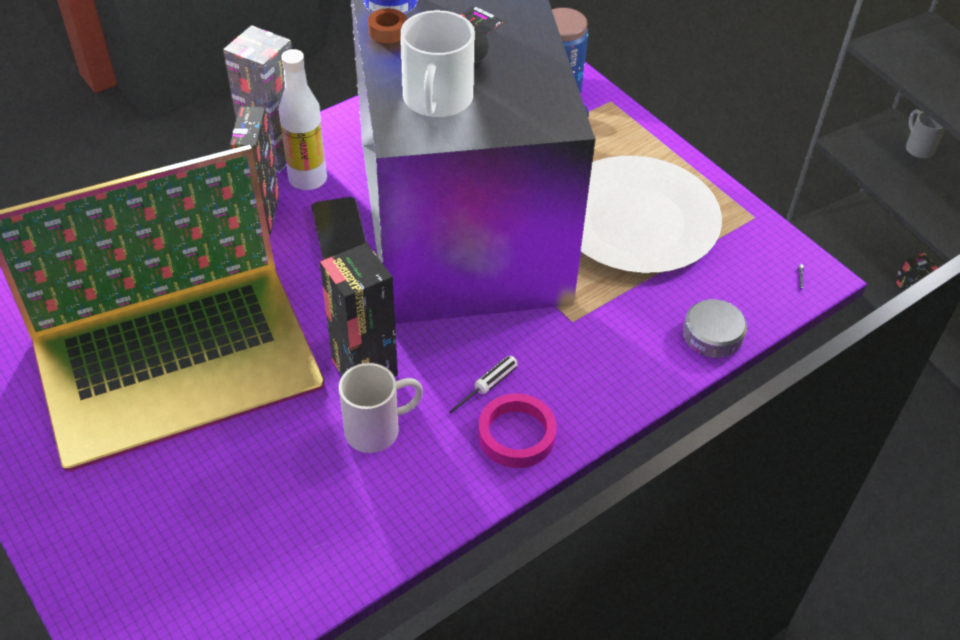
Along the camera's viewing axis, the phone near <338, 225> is 170 cm out.
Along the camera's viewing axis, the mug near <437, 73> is 135 cm out.
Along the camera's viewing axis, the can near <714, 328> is 155 cm out.
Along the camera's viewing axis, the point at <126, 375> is 151 cm out.
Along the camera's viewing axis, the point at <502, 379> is 152 cm out.
